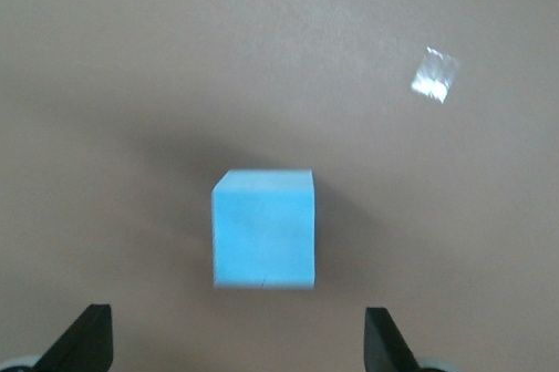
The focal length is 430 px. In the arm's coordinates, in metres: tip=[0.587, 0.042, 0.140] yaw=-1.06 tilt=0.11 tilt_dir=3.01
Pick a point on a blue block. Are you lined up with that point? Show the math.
Blue block: at (261, 208)
Spot straight below the gripper: (260, 227)
Offset right in the picture: about 0.001 m
Offset up in the picture: about 0.012 m
Picture right, in the arm's axes = (cos(yaw), sin(yaw)) = (cos(-1.06), sin(-1.06)) = (0.489, -0.872)
Picture up, in the arm's axes = (-sin(yaw), cos(yaw)) = (0.872, 0.489)
Move = offset right * picture right + offset up * picture up = 0.001 * (0.489, -0.872) + 0.012 * (0.872, 0.489) = (0.011, 0.005) m
Goal = tip + move = (0.587, 0.042) + (0.011, 0.005) = (0.598, 0.047) m
Distance to move = sqrt(0.011^2 + 0.005^2) = 0.012 m
Lined up (within 0.02 m)? 0.012 < 0.02, so yes
